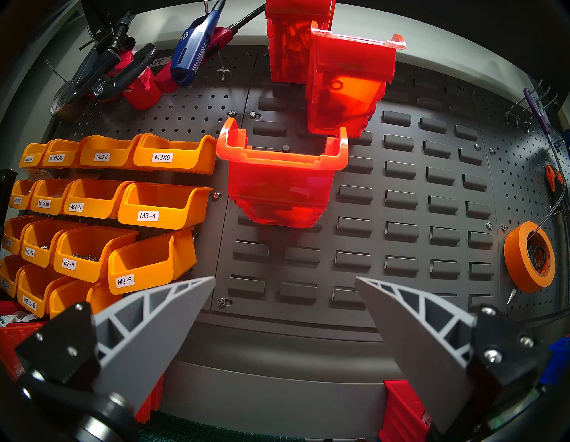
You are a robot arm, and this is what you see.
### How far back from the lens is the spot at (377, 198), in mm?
Approximately 326 millimetres.

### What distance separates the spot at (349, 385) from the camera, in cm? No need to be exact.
Approximately 24 centimetres.

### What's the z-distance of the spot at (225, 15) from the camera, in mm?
Approximately 441 millimetres.

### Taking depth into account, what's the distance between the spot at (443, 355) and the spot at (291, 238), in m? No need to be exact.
Approximately 0.26 metres.

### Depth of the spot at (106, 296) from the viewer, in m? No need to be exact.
Approximately 0.24 metres.

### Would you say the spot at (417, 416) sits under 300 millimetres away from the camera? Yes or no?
Yes.

